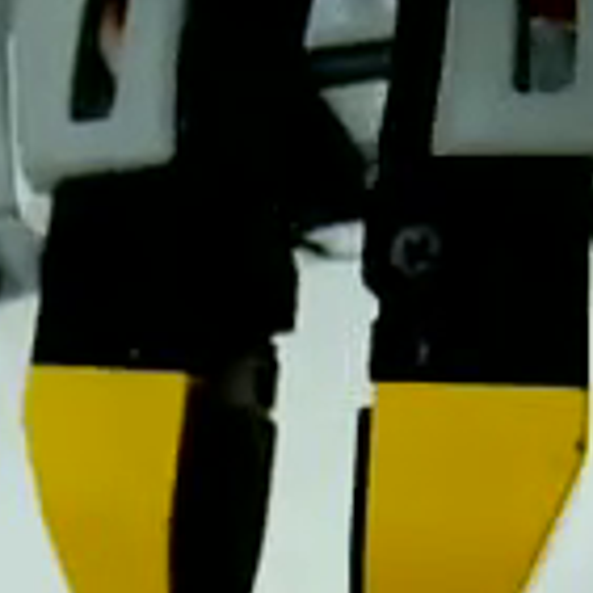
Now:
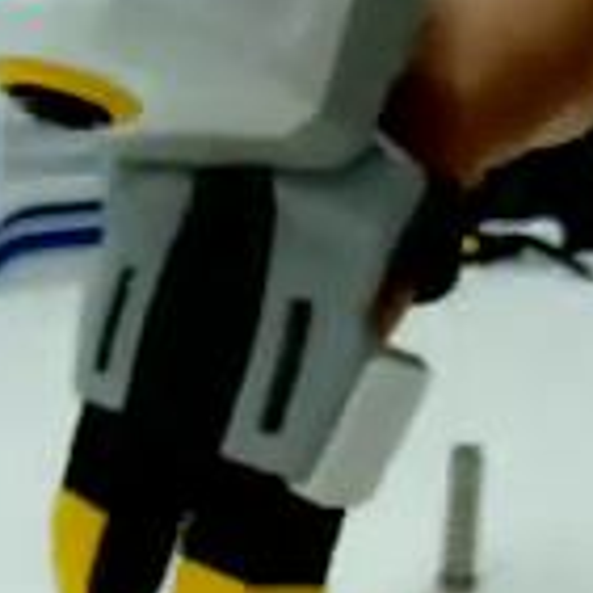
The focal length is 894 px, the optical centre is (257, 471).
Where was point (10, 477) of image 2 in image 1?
out of view
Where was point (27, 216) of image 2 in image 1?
out of view
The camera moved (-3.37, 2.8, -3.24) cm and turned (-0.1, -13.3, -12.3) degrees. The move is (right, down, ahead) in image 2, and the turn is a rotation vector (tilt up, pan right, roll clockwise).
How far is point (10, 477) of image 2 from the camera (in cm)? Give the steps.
Same point in image 1: out of view, so can't triangulate
Depth by eye ≈ 47.3 cm
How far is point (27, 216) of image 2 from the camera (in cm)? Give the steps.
Same point in image 1: out of view, so can't triangulate
Depth by eye ≈ 233.5 cm
